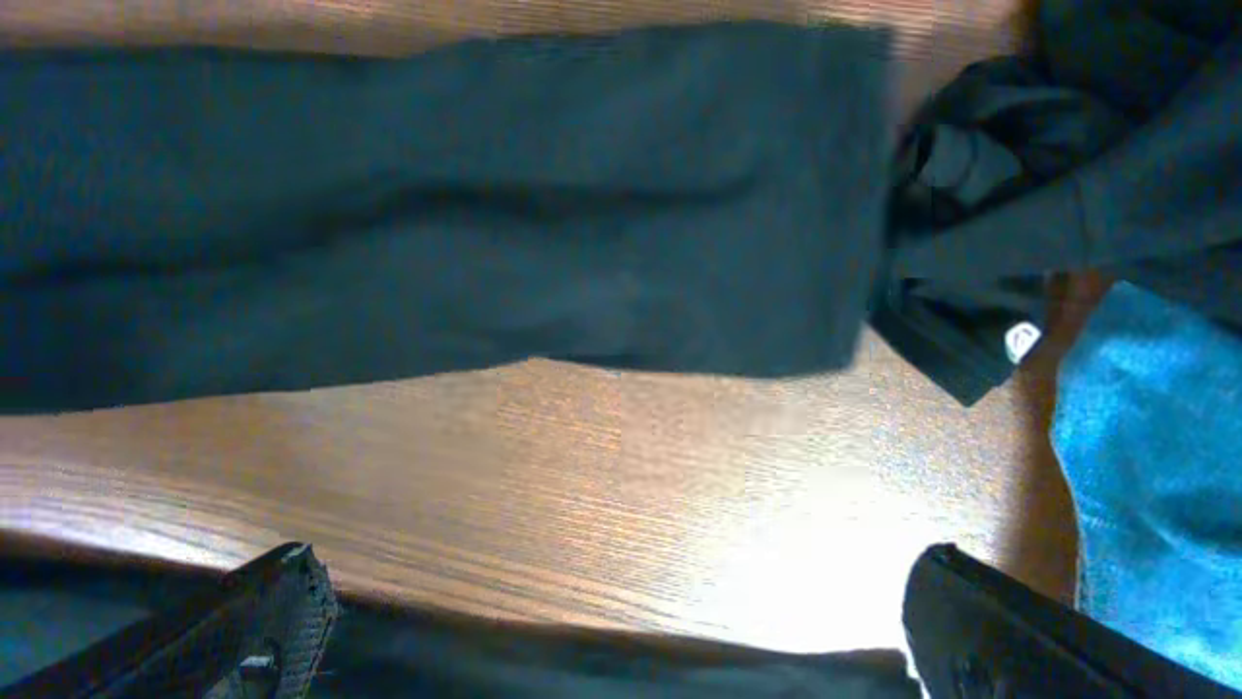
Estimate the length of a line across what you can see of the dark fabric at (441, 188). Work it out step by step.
Actual size ≈ 13.5 cm
Edges: (436, 51), (449, 370)
Size in the image = √((449 − 436)² + (370 − 51)²) = 319 px
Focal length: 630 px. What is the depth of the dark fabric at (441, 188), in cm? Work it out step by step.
Distance = focal length × actual size ÷ size in the image = 630 × 13.5 ÷ 319 = 26.7 cm
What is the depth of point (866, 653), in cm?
29.8
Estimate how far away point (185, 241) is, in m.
0.283
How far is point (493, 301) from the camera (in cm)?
26.8
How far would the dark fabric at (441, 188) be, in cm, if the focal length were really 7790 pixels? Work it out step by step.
Distance = focal length × actual size ÷ size in the image = 7790 × 13.5 ÷ 319 = 329.7 cm
